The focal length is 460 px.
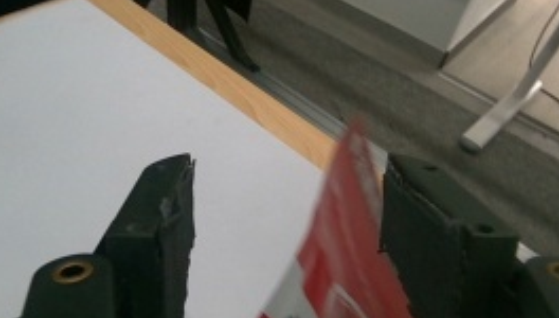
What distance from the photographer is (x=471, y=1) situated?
1535 millimetres

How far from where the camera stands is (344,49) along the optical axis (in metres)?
1.704

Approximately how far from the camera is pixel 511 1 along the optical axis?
2060 millimetres

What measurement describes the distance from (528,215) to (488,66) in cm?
66.1

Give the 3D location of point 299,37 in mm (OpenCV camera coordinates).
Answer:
(72, -451, 1720)

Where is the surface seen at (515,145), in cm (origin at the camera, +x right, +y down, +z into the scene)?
(74.4, -4.3, 150.3)

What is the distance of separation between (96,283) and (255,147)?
0.405m

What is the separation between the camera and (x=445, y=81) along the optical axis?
1.665 meters

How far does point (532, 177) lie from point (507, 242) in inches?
60.18

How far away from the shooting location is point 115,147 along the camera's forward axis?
441 mm

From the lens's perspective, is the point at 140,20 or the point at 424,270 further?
the point at 140,20

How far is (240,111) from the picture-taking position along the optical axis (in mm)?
509

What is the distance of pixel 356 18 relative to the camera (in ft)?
5.875

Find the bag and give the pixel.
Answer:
(350,302)

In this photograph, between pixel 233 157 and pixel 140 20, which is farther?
pixel 140 20

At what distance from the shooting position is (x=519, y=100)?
61.98 inches

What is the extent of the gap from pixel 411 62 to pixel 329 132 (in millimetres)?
526

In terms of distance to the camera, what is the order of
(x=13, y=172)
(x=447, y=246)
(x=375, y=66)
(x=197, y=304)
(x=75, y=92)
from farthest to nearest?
(x=375, y=66) → (x=75, y=92) → (x=13, y=172) → (x=197, y=304) → (x=447, y=246)
